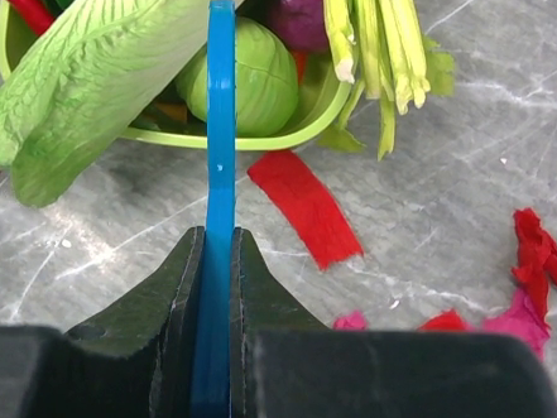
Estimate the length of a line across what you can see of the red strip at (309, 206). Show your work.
Physical size: about 4.2 cm
Endpoints: (289, 223), (328, 192)
Size in pixels = sqrt((328 - 289)^2 + (223 - 192)^2) = 50 px
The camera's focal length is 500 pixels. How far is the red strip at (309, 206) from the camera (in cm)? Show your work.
Distance = focal length * physical size / size in pixels = 500 * 4.2 / 50 = 42.0 cm
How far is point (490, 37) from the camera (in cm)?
43.1
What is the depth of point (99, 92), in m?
0.316
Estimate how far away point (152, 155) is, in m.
0.447
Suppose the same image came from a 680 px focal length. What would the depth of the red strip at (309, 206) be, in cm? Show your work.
Distance = focal length * physical size / size in pixels = 680 * 4.2 / 50 = 57.1 cm
